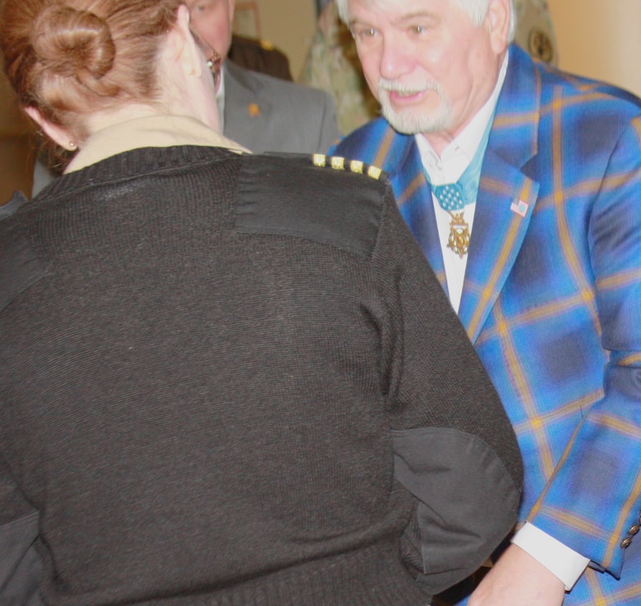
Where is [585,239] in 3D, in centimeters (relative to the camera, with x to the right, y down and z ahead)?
(37, -9, 146)

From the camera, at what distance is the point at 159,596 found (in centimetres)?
110

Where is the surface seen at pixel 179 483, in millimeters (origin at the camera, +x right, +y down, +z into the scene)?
(-144, 185, 1075)

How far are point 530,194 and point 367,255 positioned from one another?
46 centimetres

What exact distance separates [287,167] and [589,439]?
60cm

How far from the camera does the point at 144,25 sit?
118 cm

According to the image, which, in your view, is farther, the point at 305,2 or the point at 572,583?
the point at 305,2

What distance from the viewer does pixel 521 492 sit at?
4.11ft

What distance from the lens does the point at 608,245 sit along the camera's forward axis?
1424mm

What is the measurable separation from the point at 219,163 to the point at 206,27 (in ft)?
5.25

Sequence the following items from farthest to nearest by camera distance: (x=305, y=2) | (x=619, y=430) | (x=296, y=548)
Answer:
(x=305, y=2) > (x=619, y=430) > (x=296, y=548)

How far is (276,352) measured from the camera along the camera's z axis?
108 centimetres

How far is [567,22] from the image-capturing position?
9.01 feet

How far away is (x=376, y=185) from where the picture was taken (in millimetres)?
1184

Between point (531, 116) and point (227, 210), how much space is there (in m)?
0.64

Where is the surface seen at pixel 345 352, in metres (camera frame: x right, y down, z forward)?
(0.03, 0.05, 1.10)

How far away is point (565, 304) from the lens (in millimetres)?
1461

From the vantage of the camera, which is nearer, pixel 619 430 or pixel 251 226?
pixel 251 226

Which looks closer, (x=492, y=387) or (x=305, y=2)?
(x=492, y=387)

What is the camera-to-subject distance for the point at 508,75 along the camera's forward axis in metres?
1.61

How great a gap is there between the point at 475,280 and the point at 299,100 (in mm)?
1177

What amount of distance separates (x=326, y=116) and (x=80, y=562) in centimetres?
166

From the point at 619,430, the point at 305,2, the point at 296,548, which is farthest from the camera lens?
the point at 305,2
